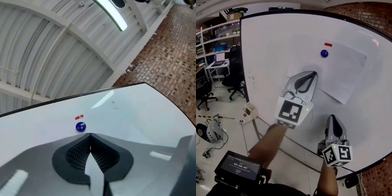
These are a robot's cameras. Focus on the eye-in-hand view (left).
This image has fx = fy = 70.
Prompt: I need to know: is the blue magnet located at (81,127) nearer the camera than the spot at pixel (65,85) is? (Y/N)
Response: Y.

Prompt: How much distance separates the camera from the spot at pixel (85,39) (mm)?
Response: 900mm.

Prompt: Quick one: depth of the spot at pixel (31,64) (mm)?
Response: 762mm.

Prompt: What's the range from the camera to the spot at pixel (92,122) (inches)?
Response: 7.4in.

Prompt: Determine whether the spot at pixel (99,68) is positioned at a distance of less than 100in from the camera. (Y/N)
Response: Y.

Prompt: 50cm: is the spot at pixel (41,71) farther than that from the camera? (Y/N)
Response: Y.

